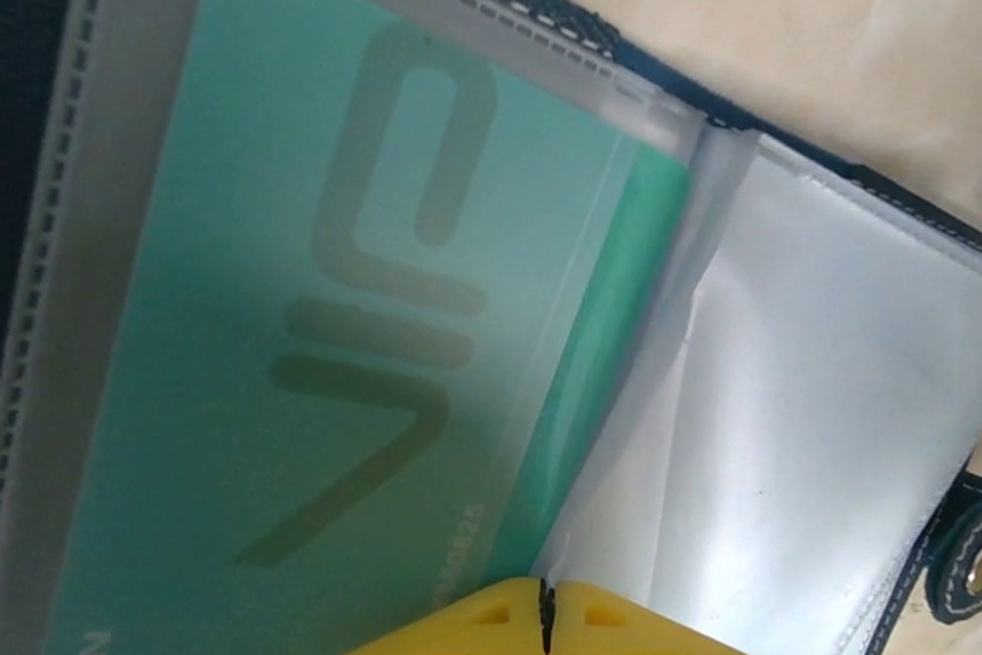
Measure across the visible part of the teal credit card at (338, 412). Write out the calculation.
Real size ≈ 5.5 cm
Edge pixels: (113, 355), (571, 472)
Apparent size = sqrt((571 - 113)^2 + (472 - 355)^2) = 473 px
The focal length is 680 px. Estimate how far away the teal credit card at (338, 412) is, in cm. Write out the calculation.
Distance = focal length * real size / apparent size = 680 * 5.5 / 473 = 7.9 cm
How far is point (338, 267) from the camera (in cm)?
7.3
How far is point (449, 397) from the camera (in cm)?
8.0
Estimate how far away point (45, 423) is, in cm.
7.0
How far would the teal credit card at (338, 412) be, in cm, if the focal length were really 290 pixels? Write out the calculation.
Distance = focal length * real size / apparent size = 290 * 5.5 / 473 = 3.4 cm
